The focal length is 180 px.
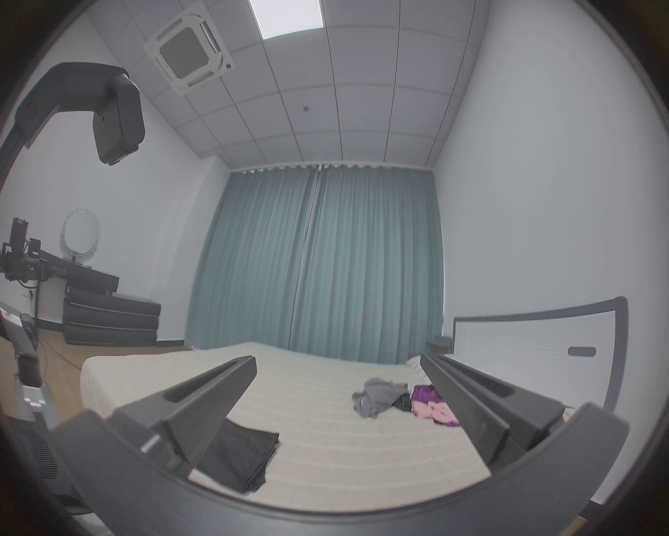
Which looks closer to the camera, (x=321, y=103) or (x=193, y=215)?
(x=321, y=103)

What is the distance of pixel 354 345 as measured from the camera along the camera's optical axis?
1.85 metres

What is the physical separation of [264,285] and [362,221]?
1.45m

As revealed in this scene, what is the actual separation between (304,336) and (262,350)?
567 millimetres

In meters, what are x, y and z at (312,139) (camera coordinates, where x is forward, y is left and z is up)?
(2.073, 0.287, 1.703)

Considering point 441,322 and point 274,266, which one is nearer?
point 441,322

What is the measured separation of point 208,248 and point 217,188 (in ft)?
3.34

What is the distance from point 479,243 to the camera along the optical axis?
4.101ft

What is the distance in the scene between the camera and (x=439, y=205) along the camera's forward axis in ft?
6.99

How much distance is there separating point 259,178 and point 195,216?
116.0 centimetres

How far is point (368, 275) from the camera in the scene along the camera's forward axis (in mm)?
2019

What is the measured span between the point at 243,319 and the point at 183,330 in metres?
1.07

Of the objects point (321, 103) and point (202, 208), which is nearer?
point (321, 103)

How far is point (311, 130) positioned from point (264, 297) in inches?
85.08

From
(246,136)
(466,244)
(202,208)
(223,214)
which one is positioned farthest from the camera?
(223,214)

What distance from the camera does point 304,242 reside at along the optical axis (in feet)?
7.25

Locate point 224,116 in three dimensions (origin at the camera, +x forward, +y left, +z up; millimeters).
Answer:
(1645, 1405, 1930)

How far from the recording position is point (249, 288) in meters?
2.13

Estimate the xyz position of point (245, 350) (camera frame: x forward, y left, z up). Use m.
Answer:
(1.352, 0.746, -0.688)

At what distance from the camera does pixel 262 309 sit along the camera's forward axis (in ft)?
6.72

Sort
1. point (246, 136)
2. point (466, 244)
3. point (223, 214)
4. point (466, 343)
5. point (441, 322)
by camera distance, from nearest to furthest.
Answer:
point (466, 343)
point (466, 244)
point (441, 322)
point (246, 136)
point (223, 214)

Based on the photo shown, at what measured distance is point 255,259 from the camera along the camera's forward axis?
223.2 cm

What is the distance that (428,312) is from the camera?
6.096ft
